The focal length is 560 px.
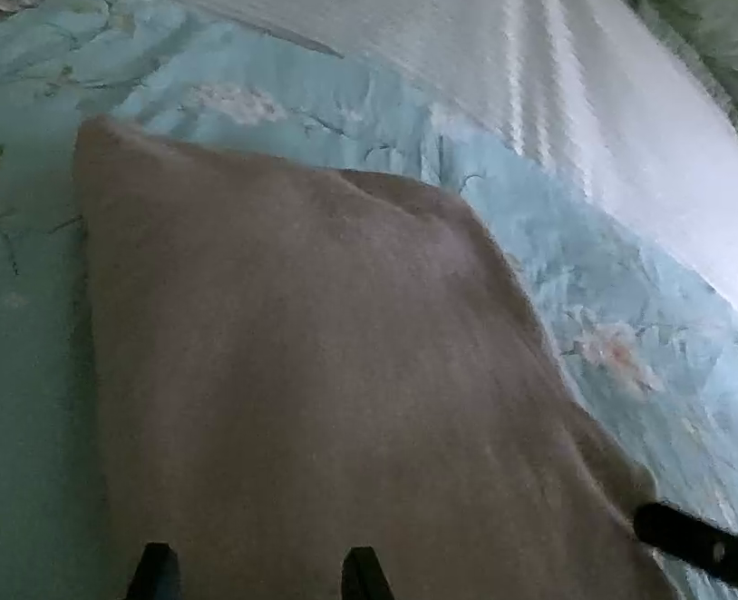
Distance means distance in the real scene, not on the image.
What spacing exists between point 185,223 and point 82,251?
0.074 meters

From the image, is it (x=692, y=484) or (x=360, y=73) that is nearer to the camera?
(x=692, y=484)

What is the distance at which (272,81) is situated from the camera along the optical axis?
0.474 metres

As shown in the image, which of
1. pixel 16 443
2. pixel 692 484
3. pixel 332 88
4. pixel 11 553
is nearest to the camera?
pixel 11 553

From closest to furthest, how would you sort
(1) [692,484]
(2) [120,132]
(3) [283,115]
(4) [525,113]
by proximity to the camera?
(2) [120,132] → (1) [692,484] → (3) [283,115] → (4) [525,113]

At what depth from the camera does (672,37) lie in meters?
0.609

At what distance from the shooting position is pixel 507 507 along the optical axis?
0.196 m

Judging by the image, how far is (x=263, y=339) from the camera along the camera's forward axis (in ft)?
0.599

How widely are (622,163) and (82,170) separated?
0.666m

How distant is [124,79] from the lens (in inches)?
14.84

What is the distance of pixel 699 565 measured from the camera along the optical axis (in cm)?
17.9

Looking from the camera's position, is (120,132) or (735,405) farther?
(735,405)

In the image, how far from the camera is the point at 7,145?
0.274 meters

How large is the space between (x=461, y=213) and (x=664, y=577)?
23.5 cm

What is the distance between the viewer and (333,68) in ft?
1.780

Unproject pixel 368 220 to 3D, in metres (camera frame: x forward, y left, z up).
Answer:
(0.286, -0.001, 0.041)

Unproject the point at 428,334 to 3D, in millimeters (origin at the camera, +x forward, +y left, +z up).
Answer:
(242, -26, -14)

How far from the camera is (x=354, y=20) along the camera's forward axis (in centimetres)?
55.2

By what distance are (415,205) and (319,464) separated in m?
0.203

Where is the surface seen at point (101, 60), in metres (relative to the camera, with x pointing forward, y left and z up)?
(0.382, 0.197, 0.201)

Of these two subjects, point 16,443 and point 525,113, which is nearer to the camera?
point 16,443

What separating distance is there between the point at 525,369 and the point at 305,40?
0.448 meters

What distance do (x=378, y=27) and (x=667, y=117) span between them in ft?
1.325
